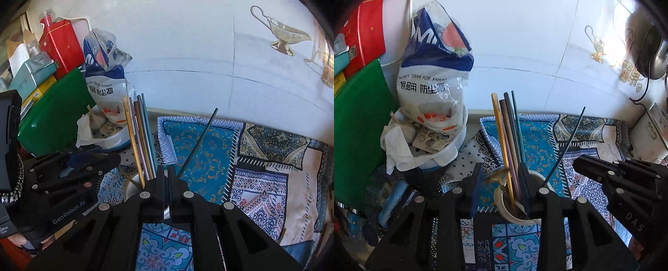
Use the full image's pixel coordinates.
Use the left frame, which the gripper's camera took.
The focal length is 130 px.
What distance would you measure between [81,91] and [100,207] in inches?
15.28

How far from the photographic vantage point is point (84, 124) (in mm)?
283

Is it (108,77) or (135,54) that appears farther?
(135,54)

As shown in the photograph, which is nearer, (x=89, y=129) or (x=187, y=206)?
(x=187, y=206)

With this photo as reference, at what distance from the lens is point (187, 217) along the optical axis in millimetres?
66

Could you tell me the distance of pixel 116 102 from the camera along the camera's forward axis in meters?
0.25

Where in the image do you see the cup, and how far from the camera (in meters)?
(131, 187), 0.205 meters

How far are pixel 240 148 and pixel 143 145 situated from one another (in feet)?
0.83

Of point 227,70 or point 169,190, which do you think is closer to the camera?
point 169,190

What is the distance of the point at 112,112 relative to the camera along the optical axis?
0.895 feet

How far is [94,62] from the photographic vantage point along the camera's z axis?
17.4cm

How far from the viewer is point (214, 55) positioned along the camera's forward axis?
19.5cm

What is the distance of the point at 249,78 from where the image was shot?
0.20 m

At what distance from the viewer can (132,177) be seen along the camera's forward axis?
0.21 m

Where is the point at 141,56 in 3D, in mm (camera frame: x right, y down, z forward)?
(-52, -193, 258)

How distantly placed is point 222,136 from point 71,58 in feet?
1.67

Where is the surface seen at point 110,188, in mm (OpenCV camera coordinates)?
(-139, 135, 300)

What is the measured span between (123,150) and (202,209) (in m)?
0.29
